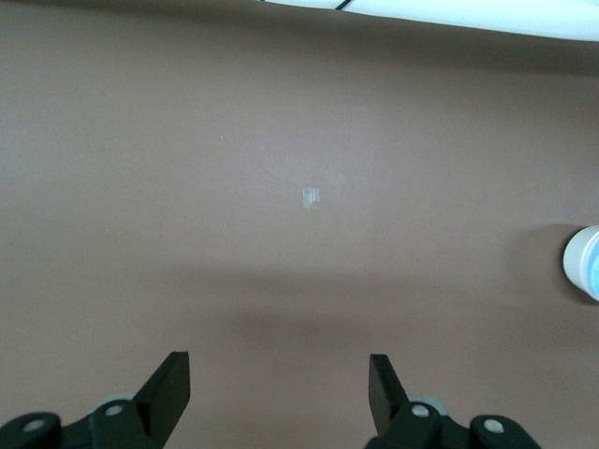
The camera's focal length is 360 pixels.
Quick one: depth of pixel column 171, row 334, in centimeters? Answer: 55.6 cm.
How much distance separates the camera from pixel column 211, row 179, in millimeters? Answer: 546 mm.
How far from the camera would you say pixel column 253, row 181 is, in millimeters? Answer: 546 mm.
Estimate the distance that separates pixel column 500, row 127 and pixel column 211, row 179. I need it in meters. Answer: 0.441 m.
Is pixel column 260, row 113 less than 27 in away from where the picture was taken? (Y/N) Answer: Y.
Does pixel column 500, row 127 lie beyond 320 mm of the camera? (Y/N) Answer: Y.
